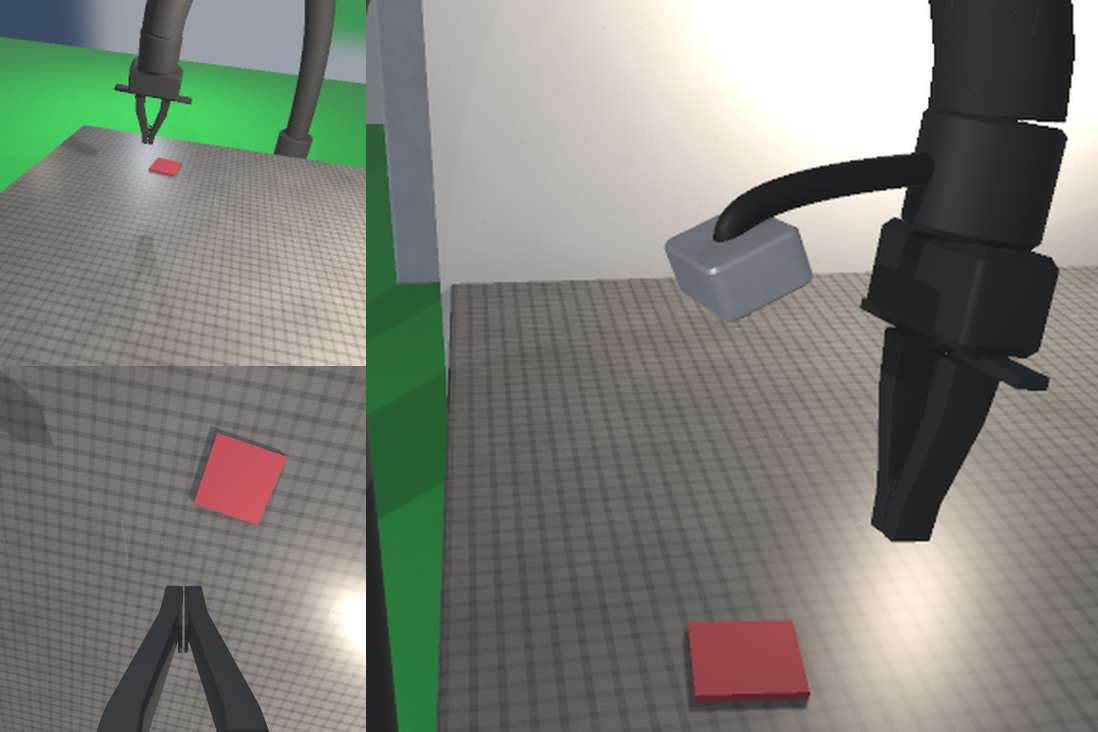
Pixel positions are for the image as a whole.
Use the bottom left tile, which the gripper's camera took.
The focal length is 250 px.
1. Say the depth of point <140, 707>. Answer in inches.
3.3 in.
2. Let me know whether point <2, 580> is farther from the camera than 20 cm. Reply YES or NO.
YES.
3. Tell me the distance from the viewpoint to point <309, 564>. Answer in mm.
221 mm.
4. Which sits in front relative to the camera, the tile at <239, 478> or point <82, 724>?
The tile at <239, 478>.
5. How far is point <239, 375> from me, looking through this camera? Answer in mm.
176 mm.
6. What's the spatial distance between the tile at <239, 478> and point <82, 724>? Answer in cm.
36.9 cm.
